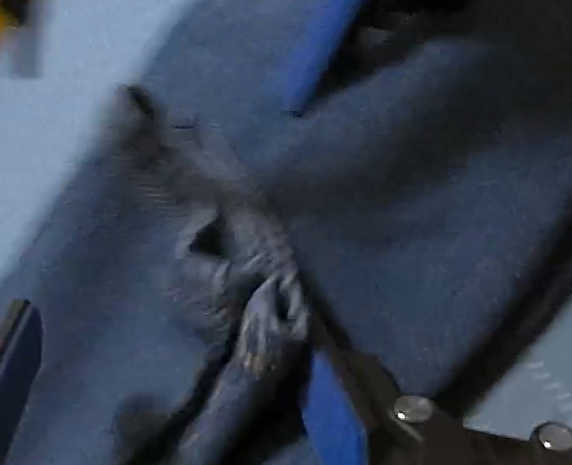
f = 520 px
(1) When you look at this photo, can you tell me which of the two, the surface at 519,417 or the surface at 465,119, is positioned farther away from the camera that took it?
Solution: the surface at 465,119
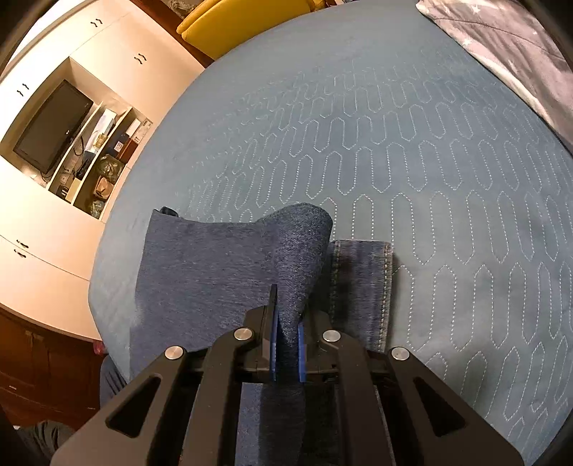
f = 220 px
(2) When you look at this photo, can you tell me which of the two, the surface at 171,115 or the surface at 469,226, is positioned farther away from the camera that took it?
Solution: the surface at 171,115
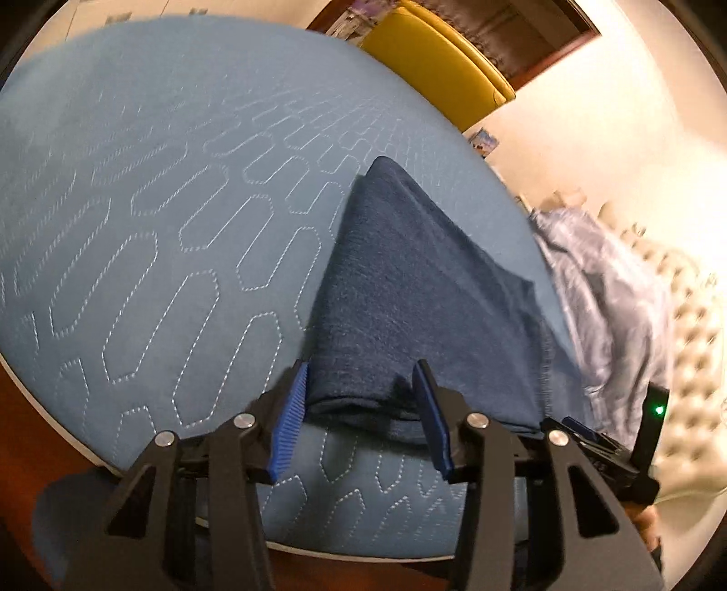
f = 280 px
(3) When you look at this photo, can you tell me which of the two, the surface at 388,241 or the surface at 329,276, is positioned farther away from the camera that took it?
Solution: the surface at 388,241
